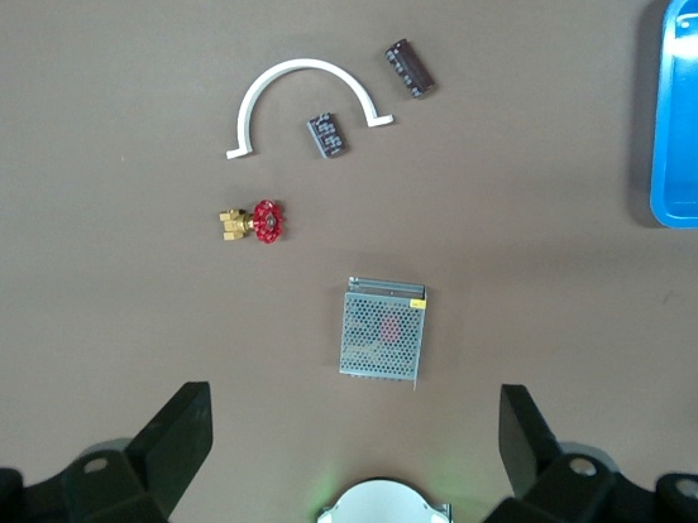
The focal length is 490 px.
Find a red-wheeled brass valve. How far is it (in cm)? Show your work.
Pixel: (264, 220)
Edge pixels: (223, 221), (282, 221)
Apparent span = 282 − 223 = 59 px
Physical span ≈ 7.2 cm
Depth = focal length × physical span / apparent span = 490 × 7.2 / 59 = 59.8 cm
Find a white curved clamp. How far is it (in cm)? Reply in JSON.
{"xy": [299, 63], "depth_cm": 55.2}
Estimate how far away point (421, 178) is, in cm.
59.5
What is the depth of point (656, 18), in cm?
54.2
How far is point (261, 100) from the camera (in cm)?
58.4
